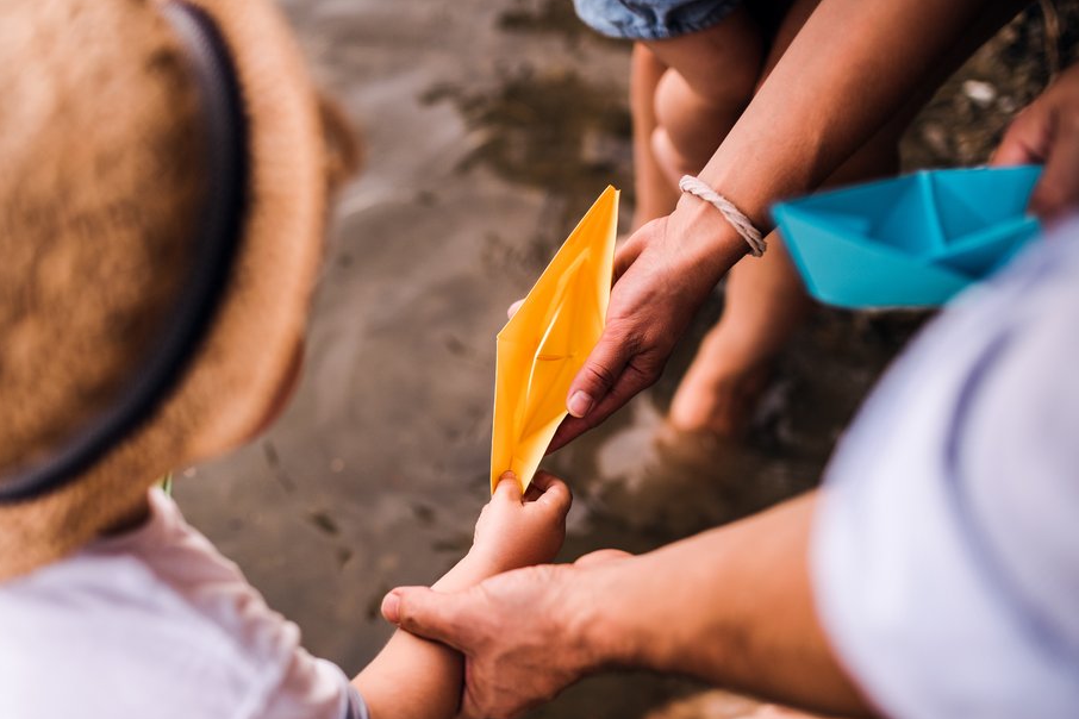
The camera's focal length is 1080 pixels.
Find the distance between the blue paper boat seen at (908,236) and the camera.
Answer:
It's 72.1 centimetres away.
